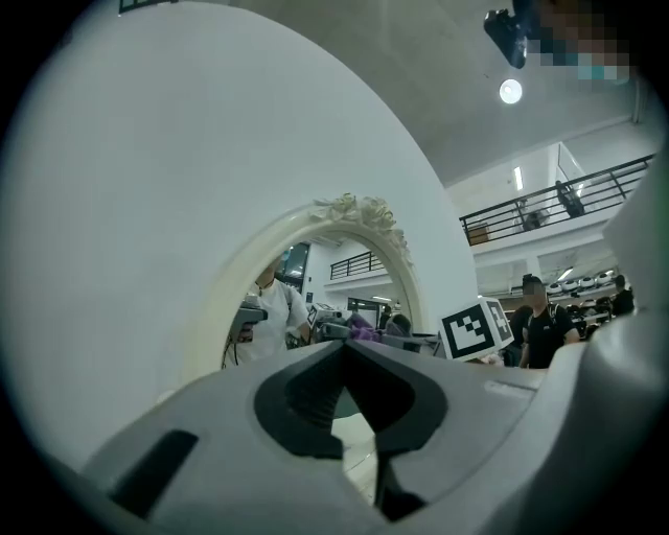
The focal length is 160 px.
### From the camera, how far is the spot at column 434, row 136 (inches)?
approximately 118.9 in

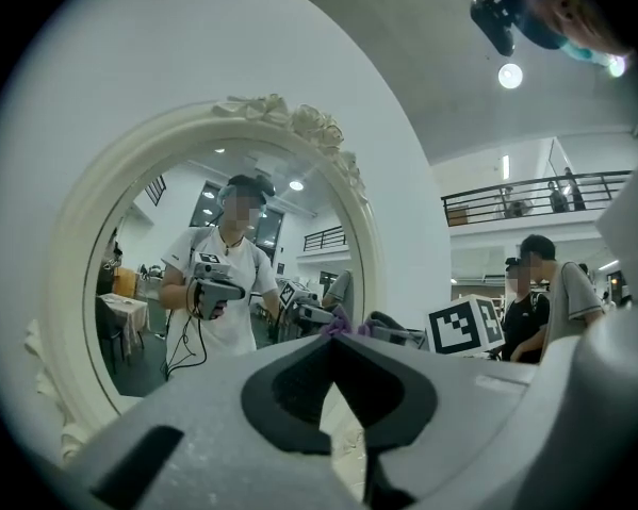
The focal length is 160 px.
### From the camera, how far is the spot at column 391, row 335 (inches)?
approximately 8.8 in

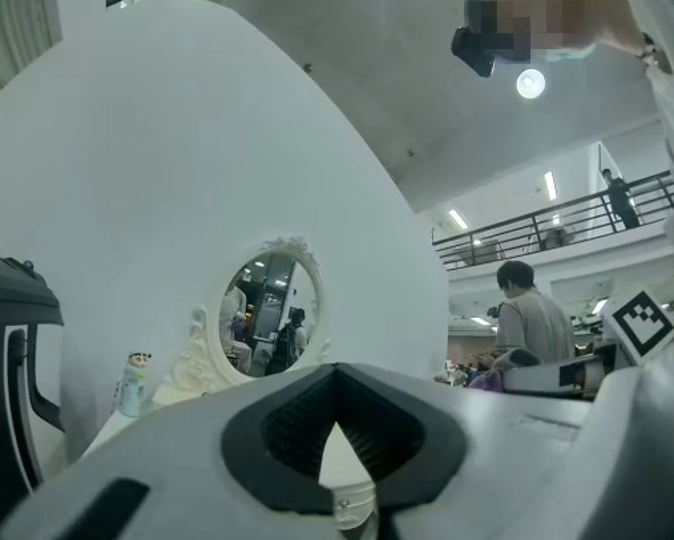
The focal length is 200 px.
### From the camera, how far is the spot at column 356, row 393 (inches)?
approximately 3.5 in

